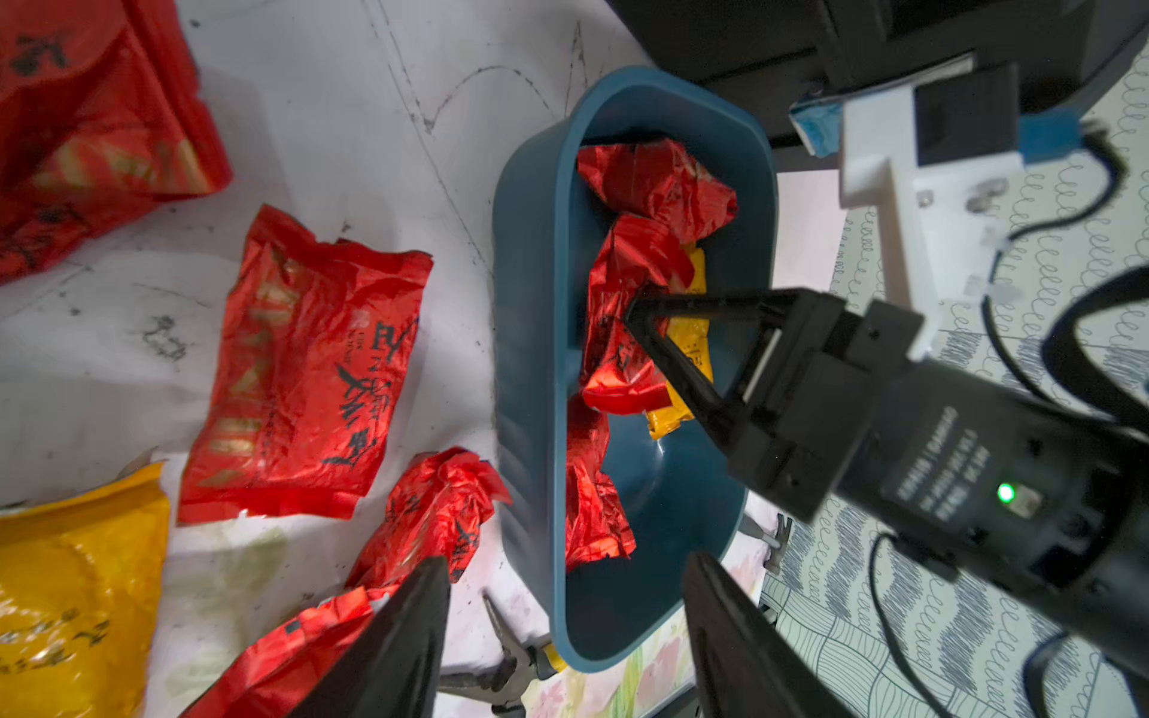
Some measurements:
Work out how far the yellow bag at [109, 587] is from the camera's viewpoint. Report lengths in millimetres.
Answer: About 101 millimetres
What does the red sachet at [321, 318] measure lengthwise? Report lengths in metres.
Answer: About 0.086 metres
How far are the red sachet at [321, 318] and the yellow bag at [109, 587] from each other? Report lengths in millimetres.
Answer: About 80 millimetres
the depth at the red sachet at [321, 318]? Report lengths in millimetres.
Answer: About 126 millimetres
